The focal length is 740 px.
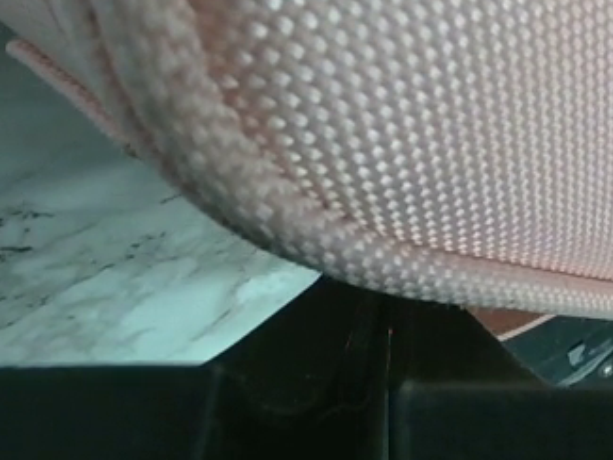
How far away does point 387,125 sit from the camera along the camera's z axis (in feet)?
0.219

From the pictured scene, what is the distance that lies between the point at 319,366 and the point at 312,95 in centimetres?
3.3

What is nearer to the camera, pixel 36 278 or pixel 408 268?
pixel 408 268

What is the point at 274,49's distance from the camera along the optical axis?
0.191 feet

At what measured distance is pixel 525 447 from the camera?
3.2 cm

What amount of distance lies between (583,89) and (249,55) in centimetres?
4.1

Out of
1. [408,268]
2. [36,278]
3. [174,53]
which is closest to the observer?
[174,53]

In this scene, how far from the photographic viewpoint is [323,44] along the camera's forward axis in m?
0.059

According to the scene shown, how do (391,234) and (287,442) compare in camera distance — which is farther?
(391,234)

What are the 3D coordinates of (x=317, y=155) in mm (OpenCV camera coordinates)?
(1, -7, 65)

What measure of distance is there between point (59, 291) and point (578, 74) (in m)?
0.126

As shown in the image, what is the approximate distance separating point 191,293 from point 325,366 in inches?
4.53

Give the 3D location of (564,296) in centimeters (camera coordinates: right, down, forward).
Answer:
(3.4, 0.9, 9.4)

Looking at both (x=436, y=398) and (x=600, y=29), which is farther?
(x=600, y=29)

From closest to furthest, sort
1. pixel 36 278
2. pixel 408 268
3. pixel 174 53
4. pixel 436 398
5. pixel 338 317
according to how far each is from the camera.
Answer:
pixel 436 398
pixel 174 53
pixel 408 268
pixel 338 317
pixel 36 278

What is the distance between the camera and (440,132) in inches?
2.78

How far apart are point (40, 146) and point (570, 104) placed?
0.347ft

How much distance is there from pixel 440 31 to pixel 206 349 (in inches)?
6.13

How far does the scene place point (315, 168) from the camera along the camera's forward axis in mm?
66

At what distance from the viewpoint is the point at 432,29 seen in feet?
0.208

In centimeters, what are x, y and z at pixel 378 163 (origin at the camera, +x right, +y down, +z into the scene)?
(0.7, -0.6, 6.9)

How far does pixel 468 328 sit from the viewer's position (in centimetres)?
9.2

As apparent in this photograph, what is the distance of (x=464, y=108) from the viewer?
0.231ft
